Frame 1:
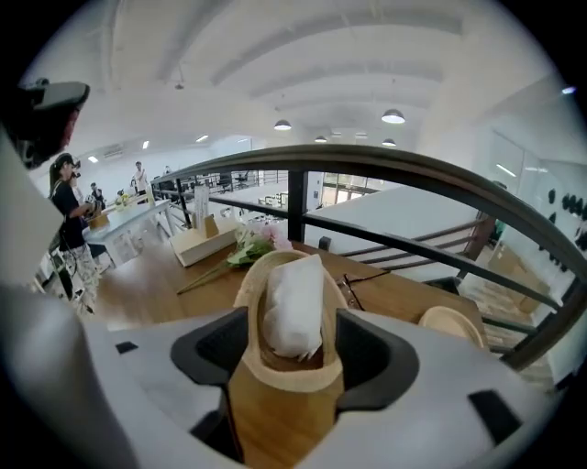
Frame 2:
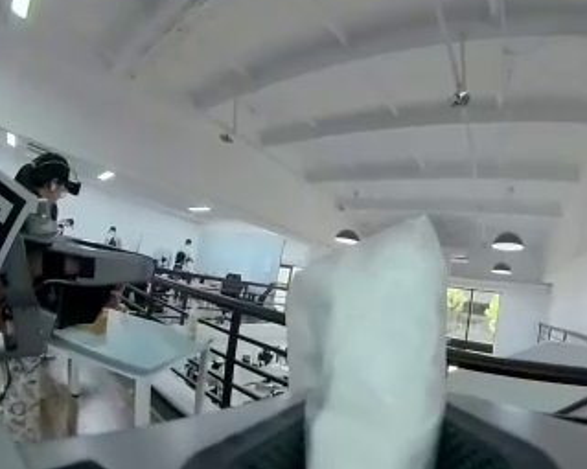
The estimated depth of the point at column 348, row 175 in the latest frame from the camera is 537 centimetres.
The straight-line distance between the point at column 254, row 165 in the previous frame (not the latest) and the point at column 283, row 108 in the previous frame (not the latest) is 542 centimetres.
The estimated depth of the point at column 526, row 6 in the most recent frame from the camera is 134 centimetres.
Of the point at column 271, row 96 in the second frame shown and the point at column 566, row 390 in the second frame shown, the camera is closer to the point at column 566, row 390 in the second frame shown.
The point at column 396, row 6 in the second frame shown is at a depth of 194 centimetres.
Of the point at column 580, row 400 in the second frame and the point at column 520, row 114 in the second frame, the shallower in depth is the point at column 580, row 400 in the second frame.
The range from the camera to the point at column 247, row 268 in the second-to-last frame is 33 centimetres.
